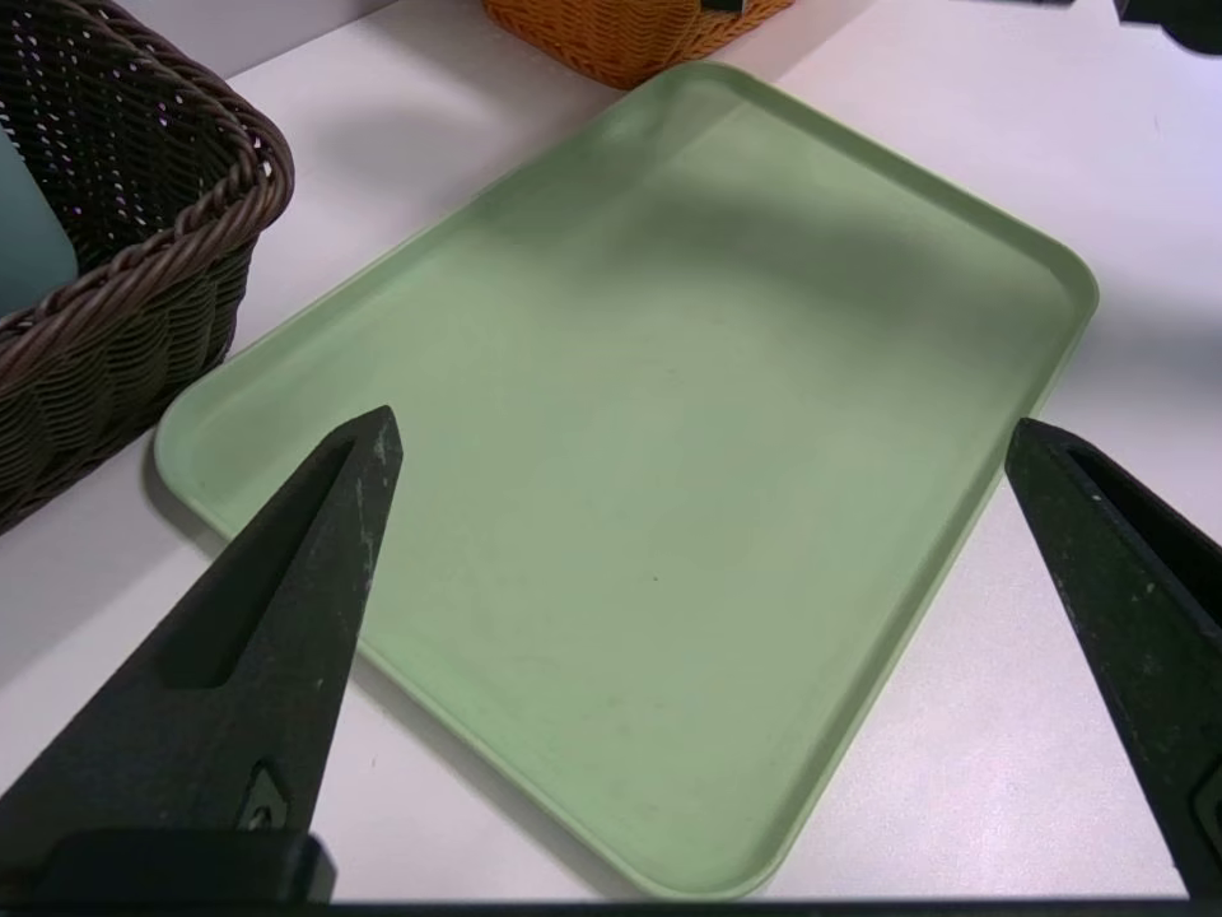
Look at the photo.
**For my lab report, what is the width of the tray? Use inches. Return JSON.**
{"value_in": 10.7}

**The dark brown woven wicker basket @ <108, 358> to the orange basket @ <618, 40>, how far? Use inches. Return JSON.**
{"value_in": 12.4}

**How far back from the lens is the dark brown woven wicker basket @ <108, 358>? Use inches. Return JSON.**
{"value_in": 10.0}

**Is the orange basket @ <618, 40> nearer the camera than the tray, or is it the reverse? Return JSON.**
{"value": "tray"}

